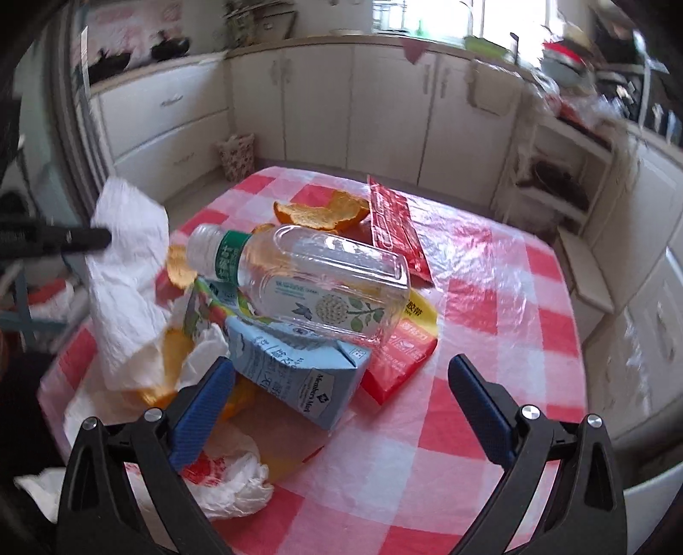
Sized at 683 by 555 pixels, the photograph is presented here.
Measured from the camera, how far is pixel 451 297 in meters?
0.228

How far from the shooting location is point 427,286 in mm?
235

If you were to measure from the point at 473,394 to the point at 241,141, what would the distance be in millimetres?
1447

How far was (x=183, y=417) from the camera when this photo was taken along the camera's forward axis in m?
0.067

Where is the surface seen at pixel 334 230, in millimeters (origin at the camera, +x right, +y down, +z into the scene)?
(-6, -57, 257)

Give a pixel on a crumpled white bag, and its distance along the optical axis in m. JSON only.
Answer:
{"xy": [231, 474], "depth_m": 0.106}

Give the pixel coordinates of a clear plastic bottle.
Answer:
(307, 278)

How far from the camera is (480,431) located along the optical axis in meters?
0.077

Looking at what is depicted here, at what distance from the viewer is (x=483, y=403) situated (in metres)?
0.077

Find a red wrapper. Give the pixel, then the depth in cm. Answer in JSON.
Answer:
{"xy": [395, 218], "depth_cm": 28.6}

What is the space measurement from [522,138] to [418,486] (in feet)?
3.729

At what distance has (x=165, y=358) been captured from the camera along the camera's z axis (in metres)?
0.150

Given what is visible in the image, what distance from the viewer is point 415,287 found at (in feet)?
0.766

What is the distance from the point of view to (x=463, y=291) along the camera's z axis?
23.4 centimetres

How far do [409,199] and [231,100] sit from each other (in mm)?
1427

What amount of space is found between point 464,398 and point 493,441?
0.084 feet

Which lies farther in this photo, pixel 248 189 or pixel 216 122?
pixel 216 122

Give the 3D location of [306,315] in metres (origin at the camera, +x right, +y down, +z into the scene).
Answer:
(-0.022, 0.018, 0.170)

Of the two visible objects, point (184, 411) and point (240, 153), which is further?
point (240, 153)

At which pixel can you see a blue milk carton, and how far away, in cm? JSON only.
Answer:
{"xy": [299, 372], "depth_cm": 12.2}
